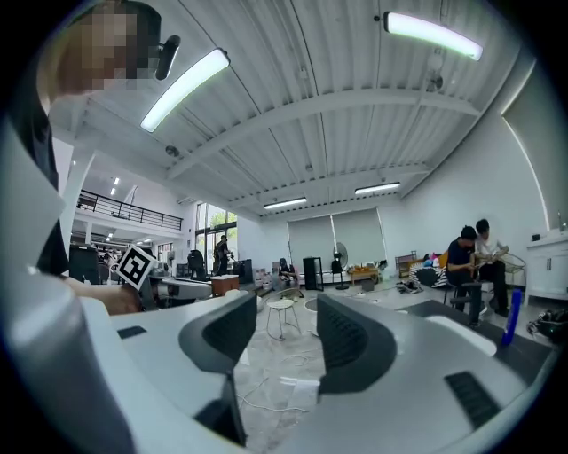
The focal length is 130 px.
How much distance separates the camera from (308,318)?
86.03 inches

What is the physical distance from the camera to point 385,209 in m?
4.301

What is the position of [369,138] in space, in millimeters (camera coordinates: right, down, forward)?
(1456, -1555, 1844)

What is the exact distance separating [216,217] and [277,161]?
5910 mm

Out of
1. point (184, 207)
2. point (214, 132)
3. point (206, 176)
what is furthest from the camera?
point (184, 207)

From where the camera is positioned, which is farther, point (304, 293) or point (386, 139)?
point (304, 293)

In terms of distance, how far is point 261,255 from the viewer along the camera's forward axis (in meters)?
5.466

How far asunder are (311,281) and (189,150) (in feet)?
15.140

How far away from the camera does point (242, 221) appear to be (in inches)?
239.77

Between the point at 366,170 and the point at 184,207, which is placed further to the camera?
the point at 184,207

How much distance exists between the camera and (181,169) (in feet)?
6.250

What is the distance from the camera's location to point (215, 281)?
112.43 inches

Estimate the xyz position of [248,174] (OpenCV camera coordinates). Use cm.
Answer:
(-83.4, -119.0, 277.4)

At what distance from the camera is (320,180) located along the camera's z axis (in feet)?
10.214

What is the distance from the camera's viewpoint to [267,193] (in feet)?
11.536

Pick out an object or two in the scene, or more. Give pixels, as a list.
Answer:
- bench [461,320]
- blue bottle [507,329]

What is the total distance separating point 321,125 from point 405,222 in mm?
4662

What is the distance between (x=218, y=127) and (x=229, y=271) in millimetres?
4964
